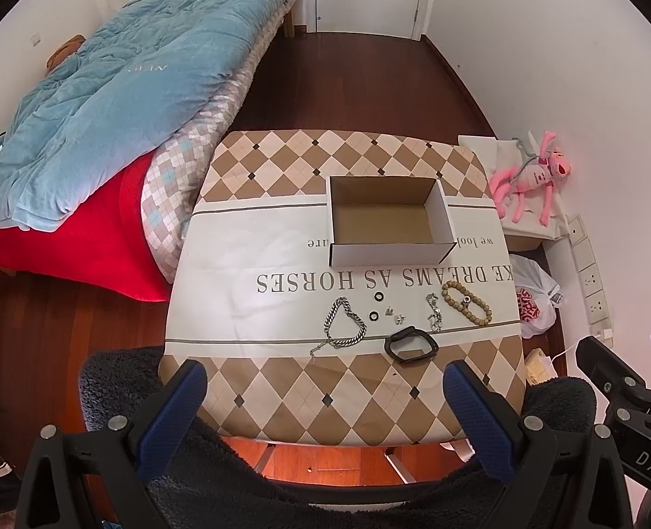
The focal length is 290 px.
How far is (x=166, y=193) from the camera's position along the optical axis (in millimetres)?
476

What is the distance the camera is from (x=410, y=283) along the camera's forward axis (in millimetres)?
425

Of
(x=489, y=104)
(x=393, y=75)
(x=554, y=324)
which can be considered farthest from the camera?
(x=393, y=75)

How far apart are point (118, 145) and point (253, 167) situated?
27.8 centimetres

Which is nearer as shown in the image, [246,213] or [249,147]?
[246,213]

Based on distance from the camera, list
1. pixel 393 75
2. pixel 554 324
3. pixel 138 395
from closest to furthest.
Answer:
pixel 138 395
pixel 554 324
pixel 393 75

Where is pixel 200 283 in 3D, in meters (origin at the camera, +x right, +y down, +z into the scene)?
(-0.195, 0.029, 0.419)

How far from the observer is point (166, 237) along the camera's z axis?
1.577 ft

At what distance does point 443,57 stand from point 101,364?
91.86 inches

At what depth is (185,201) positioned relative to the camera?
505 millimetres

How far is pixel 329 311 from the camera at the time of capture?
404 mm

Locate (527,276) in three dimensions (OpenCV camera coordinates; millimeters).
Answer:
(652, 30, 766)

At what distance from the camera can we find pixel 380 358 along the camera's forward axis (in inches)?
14.85

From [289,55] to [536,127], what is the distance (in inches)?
62.17

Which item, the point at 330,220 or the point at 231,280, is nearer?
the point at 330,220

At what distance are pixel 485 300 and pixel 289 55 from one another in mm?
1938

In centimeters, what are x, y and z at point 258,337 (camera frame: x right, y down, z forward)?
(-9.4, 10.1, 38.7)

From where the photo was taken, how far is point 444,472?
65.1 cm

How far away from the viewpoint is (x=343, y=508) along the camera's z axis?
0.30 m

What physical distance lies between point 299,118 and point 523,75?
1.06m

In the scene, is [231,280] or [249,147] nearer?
[231,280]

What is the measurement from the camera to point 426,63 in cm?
159.4

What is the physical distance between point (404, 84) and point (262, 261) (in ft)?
5.13
